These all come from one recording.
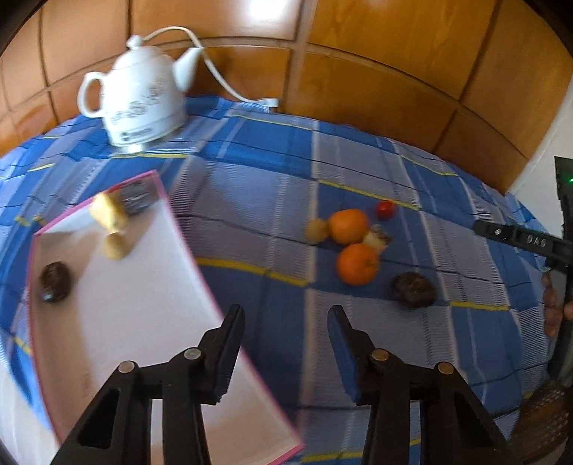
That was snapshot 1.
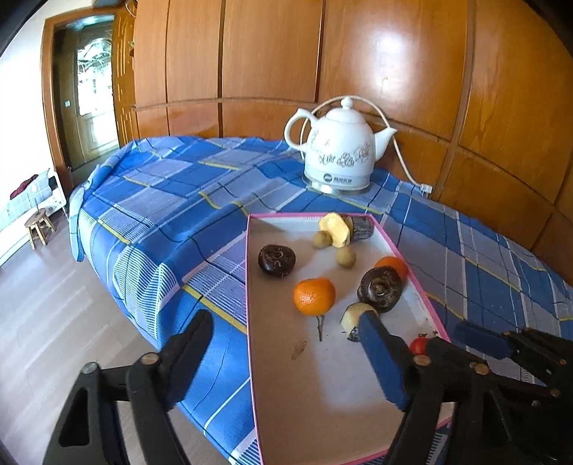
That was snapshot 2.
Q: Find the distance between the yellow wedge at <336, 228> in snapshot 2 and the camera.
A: The yellow wedge at <336, 228> in snapshot 2 sits about 306 mm away.
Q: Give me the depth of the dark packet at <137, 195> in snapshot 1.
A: Roughly 202 mm.
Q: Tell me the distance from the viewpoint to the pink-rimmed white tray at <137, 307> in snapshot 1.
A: That's 159 mm.
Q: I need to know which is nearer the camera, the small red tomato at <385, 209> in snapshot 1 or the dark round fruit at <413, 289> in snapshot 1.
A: It's the dark round fruit.
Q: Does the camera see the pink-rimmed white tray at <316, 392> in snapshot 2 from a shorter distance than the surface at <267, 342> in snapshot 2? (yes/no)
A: yes
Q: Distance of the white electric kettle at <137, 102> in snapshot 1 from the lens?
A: It's roughly 243 mm from the lens.
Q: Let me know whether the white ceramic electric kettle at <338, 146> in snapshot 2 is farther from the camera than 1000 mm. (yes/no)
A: no
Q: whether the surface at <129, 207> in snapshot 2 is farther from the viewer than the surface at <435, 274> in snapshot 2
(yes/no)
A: yes
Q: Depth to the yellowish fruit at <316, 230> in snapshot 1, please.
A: That's 227 mm.
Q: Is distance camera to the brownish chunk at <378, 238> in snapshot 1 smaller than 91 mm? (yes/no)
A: no
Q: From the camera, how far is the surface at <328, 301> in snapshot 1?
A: Depth: 197 mm.
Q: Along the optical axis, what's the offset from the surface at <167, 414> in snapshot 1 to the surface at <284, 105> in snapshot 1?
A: Looks like 407 mm.
